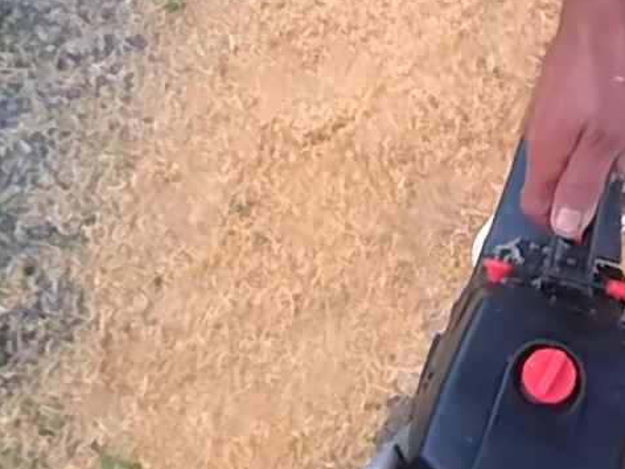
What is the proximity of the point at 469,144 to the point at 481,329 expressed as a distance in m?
0.65

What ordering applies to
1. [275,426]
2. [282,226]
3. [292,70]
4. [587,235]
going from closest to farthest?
[587,235] < [275,426] < [282,226] < [292,70]

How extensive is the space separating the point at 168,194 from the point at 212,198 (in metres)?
0.07

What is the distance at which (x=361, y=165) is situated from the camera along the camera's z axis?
106.0 cm

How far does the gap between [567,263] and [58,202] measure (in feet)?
2.94

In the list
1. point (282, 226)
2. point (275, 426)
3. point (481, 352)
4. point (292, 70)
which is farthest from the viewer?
point (292, 70)

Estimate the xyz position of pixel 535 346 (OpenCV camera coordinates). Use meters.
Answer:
(0.117, 0.058, 0.400)

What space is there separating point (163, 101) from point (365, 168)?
356 mm

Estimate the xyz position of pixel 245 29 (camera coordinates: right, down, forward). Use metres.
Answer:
(-0.106, -0.330, 1.248)

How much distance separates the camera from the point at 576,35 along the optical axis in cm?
42.2

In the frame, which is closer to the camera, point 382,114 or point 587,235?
point 587,235

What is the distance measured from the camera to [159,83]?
1.23 m

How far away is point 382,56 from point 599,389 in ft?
2.70

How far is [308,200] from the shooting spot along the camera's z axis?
1.07m

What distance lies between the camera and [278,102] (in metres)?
1.15

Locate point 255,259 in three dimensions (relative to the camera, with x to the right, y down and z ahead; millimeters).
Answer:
(-73, 32, 1057)

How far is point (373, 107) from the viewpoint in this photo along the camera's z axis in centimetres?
109.0

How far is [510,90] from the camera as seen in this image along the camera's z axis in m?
1.03

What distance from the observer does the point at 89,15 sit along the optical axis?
4.352 feet

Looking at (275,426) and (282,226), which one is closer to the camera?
(275,426)

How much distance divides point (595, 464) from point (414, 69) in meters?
0.80

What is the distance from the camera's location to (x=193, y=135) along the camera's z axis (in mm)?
1163

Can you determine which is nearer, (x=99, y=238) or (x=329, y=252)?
(x=329, y=252)
